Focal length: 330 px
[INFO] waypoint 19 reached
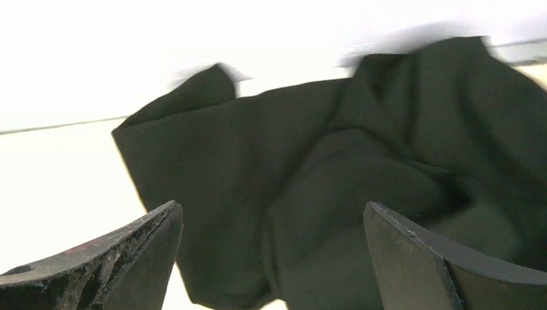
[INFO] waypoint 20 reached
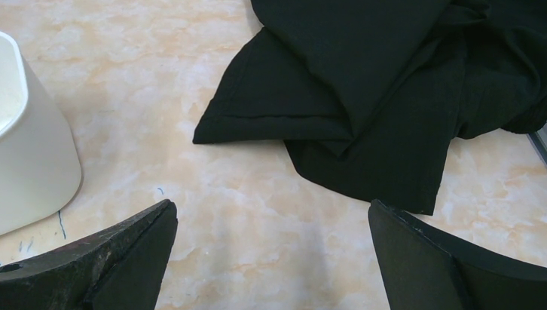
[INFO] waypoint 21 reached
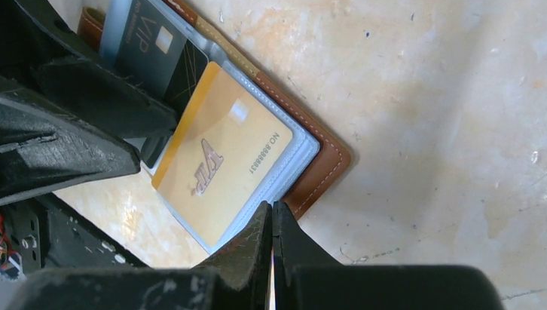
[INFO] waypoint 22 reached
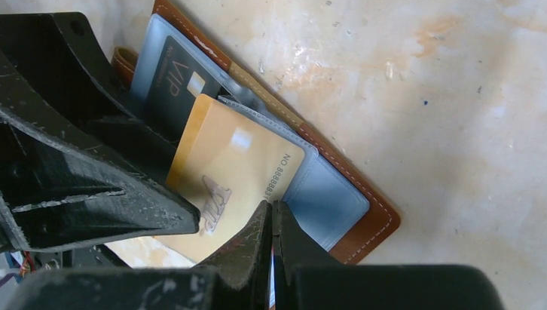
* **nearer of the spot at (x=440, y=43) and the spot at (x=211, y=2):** the spot at (x=440, y=43)
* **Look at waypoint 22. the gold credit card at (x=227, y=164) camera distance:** 15 centimeters
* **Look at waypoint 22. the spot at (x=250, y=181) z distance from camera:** 15 centimeters
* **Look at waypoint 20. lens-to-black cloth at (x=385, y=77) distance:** 21 centimeters
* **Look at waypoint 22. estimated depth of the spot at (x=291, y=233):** 10 centimeters
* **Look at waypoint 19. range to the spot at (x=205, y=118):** 35 centimeters
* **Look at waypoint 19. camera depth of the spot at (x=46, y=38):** 25 centimeters
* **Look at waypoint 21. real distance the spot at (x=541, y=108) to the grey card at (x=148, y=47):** 17 centimeters
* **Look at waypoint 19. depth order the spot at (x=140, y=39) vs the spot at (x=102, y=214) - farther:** the spot at (x=102, y=214)
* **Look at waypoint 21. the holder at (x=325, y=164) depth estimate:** 14 centimeters
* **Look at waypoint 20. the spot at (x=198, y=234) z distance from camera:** 22 centimeters
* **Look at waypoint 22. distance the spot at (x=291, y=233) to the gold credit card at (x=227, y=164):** 6 centimeters
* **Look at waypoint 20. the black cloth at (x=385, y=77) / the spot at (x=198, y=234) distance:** 16 centimeters
